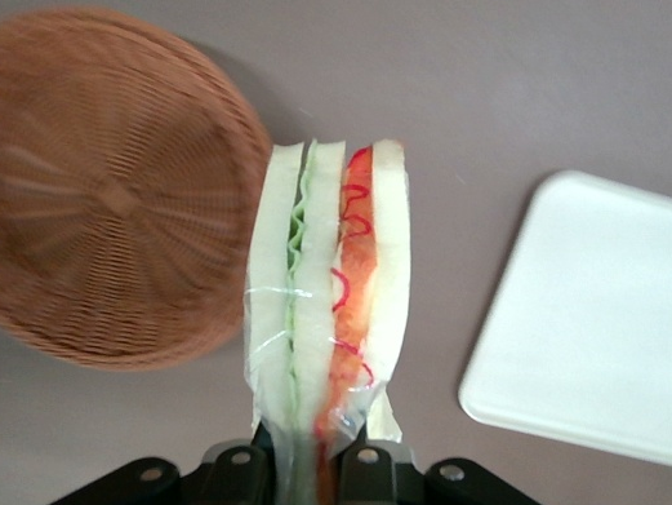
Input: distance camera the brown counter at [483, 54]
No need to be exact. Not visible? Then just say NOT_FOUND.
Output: 0.42 m
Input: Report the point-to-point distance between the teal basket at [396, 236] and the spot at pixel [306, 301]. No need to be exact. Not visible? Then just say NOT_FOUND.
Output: NOT_FOUND
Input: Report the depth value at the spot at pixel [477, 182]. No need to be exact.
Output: 0.45 m
